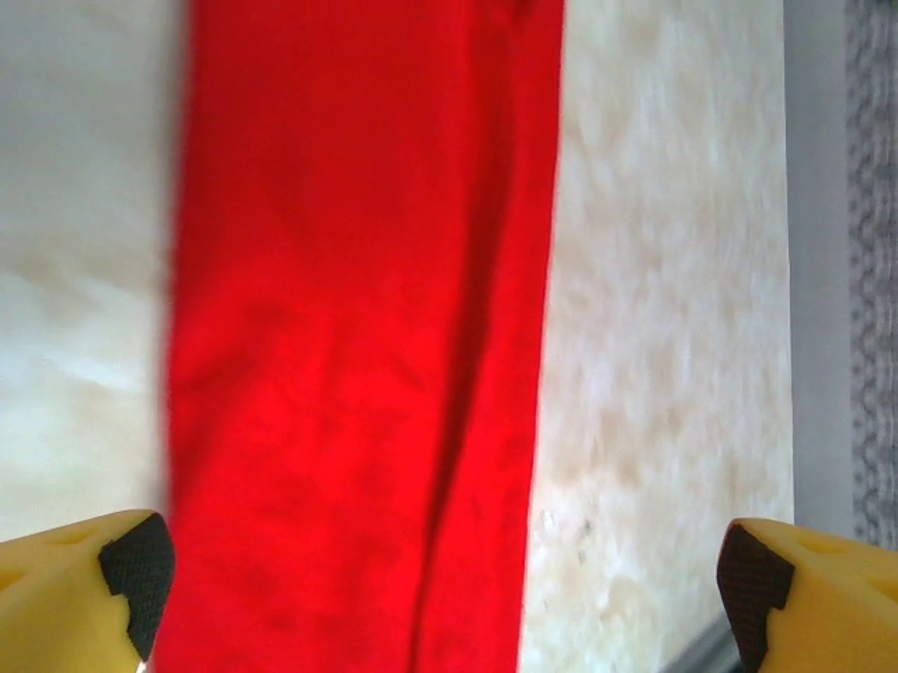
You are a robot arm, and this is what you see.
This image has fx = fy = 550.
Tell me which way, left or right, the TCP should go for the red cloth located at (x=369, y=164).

left

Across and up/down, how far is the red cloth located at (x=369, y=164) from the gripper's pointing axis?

2.8 cm left / 4.0 cm up

